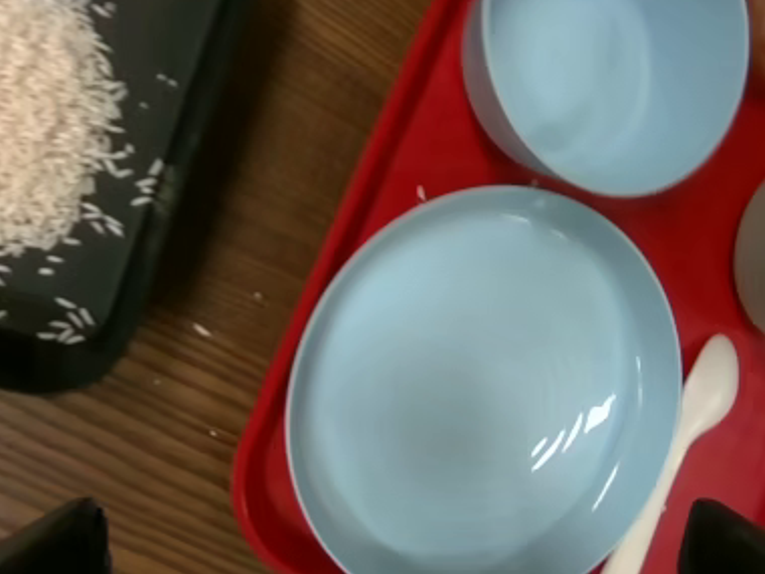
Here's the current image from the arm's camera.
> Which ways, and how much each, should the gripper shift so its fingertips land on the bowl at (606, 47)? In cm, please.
9.3 cm to the right, then 4.6 cm up, then 24.3 cm forward
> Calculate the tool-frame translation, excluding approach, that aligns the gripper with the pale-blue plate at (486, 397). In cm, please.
3.9 cm to the right, then 9.6 cm down
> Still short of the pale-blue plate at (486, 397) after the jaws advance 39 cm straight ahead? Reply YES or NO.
NO
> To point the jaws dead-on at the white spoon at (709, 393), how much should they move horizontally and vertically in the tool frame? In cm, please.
15.6 cm to the right, then 11.4 cm down
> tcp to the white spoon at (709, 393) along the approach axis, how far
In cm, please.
About 20.4 cm
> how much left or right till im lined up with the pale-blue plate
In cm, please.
3.9 cm to the right
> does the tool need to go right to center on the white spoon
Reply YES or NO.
YES
